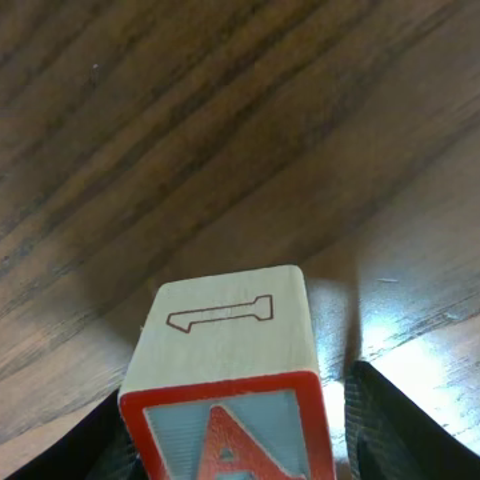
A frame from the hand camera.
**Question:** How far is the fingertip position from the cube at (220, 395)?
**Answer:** 3.4 cm.

